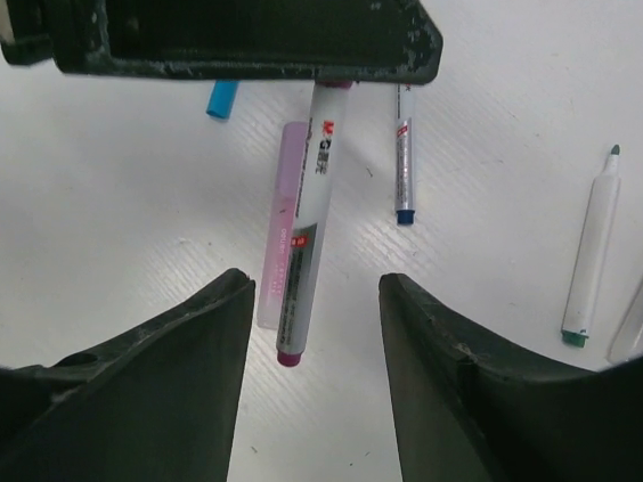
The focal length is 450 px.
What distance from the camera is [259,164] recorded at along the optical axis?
0.264m

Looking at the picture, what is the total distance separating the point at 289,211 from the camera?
245mm

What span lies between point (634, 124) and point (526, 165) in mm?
64

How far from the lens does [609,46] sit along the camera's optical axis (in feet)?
0.817

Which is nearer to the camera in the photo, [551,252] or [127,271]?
[551,252]

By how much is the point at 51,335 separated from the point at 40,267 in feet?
0.138

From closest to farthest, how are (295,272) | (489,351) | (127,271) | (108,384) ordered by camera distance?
(108,384) < (489,351) < (295,272) < (127,271)

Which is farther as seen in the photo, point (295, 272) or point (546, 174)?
point (546, 174)

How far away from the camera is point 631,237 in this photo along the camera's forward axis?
9.45 inches

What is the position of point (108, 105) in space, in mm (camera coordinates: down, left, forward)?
(-85, 133, 276)

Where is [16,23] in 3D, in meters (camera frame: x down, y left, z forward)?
(-0.035, 0.049, 0.070)

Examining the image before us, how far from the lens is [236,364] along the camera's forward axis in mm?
128

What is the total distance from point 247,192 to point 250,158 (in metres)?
0.020

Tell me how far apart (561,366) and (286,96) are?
0.229m

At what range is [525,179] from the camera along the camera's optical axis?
24.8 centimetres

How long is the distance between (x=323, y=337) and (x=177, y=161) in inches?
5.35

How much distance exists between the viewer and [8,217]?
27.7cm

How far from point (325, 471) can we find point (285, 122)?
0.649 ft

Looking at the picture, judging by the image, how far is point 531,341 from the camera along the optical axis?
0.241m

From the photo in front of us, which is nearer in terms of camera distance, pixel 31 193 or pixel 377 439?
pixel 377 439

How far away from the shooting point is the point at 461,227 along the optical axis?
9.82 inches

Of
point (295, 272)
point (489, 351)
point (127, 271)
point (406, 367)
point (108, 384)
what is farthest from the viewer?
point (127, 271)

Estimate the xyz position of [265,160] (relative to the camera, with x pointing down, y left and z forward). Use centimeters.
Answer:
(-4.8, 3.3, 26.3)
